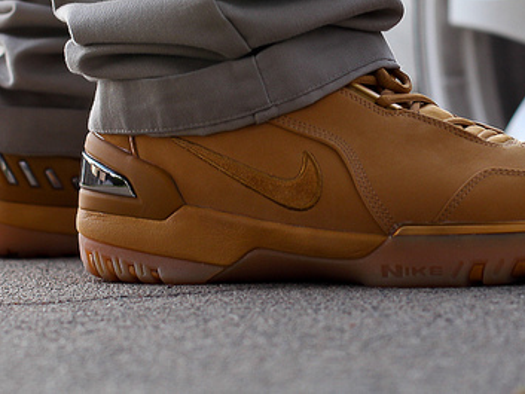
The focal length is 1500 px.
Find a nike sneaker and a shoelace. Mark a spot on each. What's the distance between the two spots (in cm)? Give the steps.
Nike sneaker: at (359, 199), depth ≈ 81.3 cm
Shoelace: at (420, 103), depth ≈ 84.2 cm
Difference in the image plane ≈ 6.2 cm
Depth difference = 84.2 - 81.3 = 2.9 cm
Straight-line distance = sqrt(difference in the image plane^2 + depth difference^2) = sqrt(6.2^2 + 2.9^2) = 6.8 cm
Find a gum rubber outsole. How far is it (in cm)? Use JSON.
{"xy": [405, 256], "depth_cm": 80.7}
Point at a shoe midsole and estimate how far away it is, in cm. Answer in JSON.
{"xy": [283, 237], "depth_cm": 82.1}
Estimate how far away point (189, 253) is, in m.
0.830
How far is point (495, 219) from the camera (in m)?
0.803
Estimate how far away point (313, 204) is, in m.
0.817
